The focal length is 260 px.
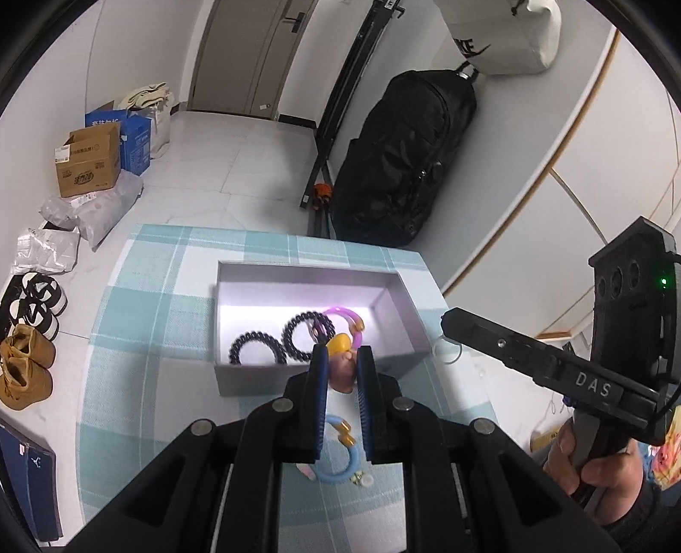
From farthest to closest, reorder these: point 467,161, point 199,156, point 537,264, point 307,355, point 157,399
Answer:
1. point 199,156
2. point 537,264
3. point 467,161
4. point 307,355
5. point 157,399

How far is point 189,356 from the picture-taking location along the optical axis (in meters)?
0.20

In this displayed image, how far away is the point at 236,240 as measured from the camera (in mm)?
316

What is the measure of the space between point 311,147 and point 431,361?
1890 mm

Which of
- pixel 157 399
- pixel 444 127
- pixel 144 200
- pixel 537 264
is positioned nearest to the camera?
pixel 157 399

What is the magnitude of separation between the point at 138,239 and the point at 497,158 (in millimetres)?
565

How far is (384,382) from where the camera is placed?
3.54 inches

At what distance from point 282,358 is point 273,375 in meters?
0.06

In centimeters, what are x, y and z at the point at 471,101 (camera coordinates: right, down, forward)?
(25.2, -34.3, 37.9)

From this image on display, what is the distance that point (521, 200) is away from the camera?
35.0 centimetres

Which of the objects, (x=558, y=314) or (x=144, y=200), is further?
(x=144, y=200)

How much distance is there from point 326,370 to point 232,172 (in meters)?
1.38

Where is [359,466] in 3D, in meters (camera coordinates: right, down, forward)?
(0.016, 0.160, 0.181)

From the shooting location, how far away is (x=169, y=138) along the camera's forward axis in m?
1.19

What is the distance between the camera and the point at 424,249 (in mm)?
567

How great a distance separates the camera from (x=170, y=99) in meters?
0.96

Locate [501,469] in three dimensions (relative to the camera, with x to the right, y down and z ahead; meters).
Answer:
(0.041, 0.048, 0.044)

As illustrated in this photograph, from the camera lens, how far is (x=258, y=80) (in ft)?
5.70

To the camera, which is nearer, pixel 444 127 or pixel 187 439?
pixel 187 439

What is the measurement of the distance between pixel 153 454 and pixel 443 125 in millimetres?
566

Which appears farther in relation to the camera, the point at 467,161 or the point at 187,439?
the point at 467,161

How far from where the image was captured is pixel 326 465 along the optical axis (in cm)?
17.4

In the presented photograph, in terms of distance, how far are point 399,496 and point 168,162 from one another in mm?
1594
